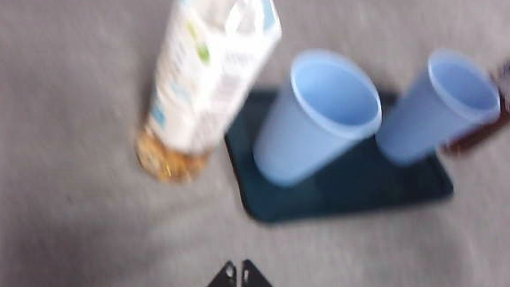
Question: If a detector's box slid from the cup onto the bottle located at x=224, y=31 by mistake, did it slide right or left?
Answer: left

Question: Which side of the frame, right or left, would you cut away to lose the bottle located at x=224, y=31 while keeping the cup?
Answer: left

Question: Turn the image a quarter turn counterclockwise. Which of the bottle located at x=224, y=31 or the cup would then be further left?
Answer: the bottle

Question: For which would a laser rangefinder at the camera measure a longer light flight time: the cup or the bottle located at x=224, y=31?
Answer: the cup

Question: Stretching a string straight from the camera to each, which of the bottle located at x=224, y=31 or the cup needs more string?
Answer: the cup

